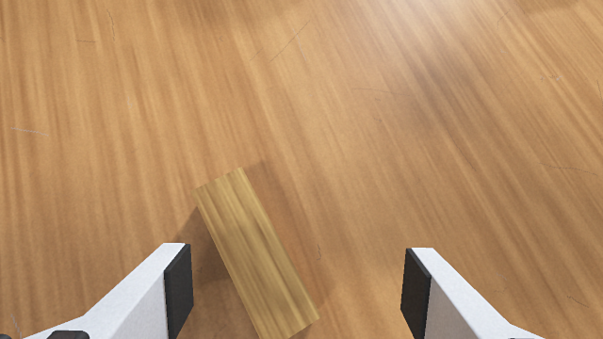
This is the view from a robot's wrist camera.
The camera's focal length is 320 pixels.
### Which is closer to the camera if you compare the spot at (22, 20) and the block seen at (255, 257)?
The block seen at (255, 257)

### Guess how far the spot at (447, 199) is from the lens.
Approximately 5.4in

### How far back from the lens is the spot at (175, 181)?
Approximately 5.1in

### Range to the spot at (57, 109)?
Approximately 5.4in

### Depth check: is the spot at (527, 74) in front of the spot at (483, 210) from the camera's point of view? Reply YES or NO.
NO

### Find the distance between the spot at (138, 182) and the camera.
Approximately 5.1in

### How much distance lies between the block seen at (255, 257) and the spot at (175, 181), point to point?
Approximately 1.9in

